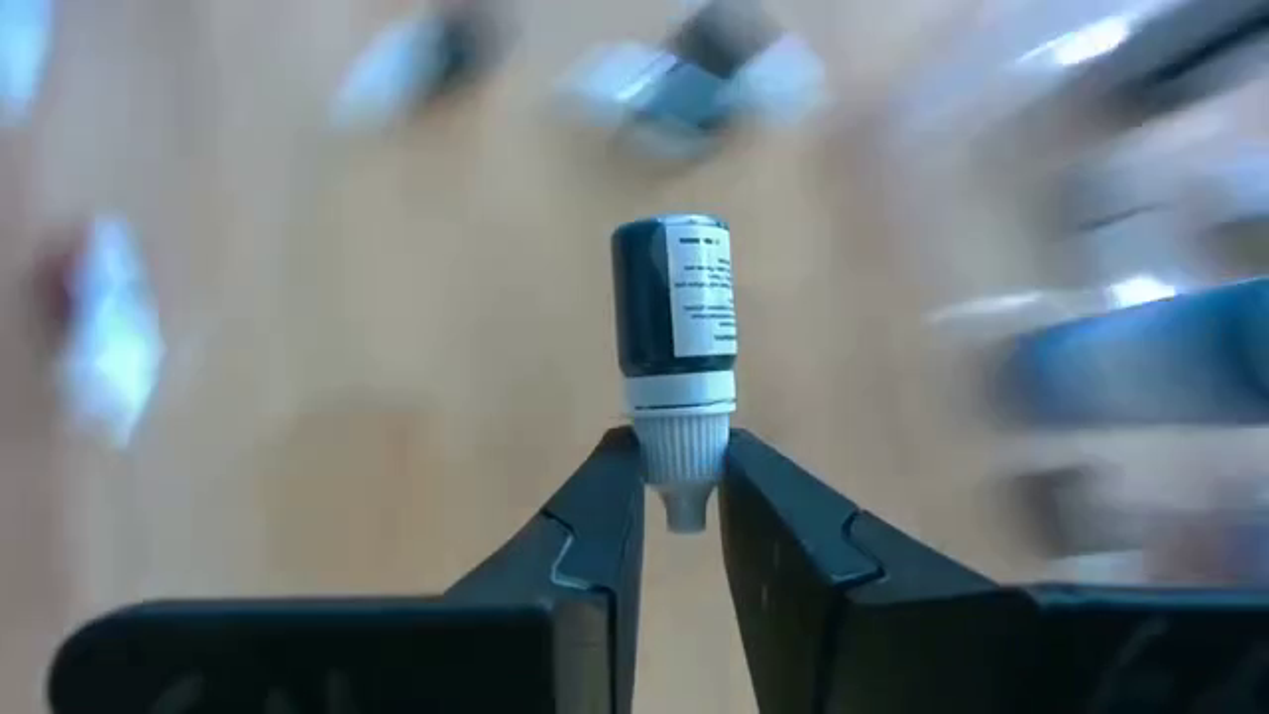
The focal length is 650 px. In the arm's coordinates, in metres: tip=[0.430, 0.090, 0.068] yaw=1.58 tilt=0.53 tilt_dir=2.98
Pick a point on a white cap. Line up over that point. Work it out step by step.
White cap: pixel (681, 405)
Going straight down, the gripper lands at: (694, 465)
Error right in the picture: about -0.005 m
Error up in the picture: about 0.009 m
Picture right, in the arm's axes = (cos(yaw), sin(yaw)) = (cos(1.58), sin(1.58)) = (-0.009, 1.000)
Picture up, in the arm's axes = (-sin(yaw), cos(yaw)) = (-1.000, -0.009)
Move = error right * picture right + error up * picture up = -0.005 * (-0.009, 1.000) + 0.009 * (-1.000, -0.009) = (-0.009, -0.005) m
Target = tip + move = (0.430, 0.090) + (-0.009, -0.005) = (0.421, 0.085) m
Distance to move = sqrt((-0.009)^2 + (-0.005)^2) = 0.010 m
Lined up before the move (within 0.02 m)? 0.010 < 0.02, so yes
